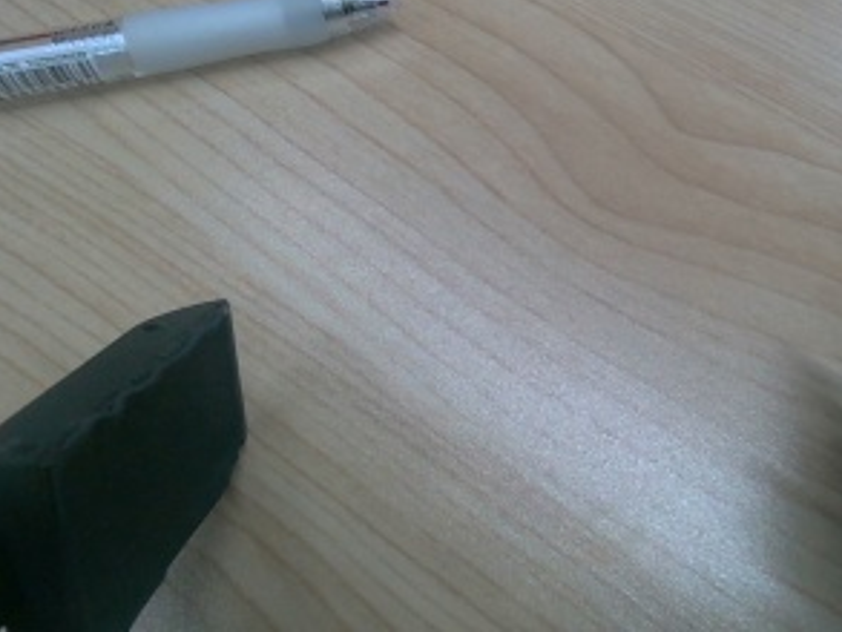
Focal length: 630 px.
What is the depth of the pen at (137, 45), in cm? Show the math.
Actual size ≈ 1.1 cm
Edges: (133, 16), (142, 75)
Size in the image = √((142 - 133)² + (75 - 16)²) = 60 px
Distance = focal length × actual size / size in the image = 630 × 1.1 / 60 = 11.6 cm
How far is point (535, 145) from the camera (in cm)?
12.1
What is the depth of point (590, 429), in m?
0.097
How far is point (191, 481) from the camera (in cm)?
7.2
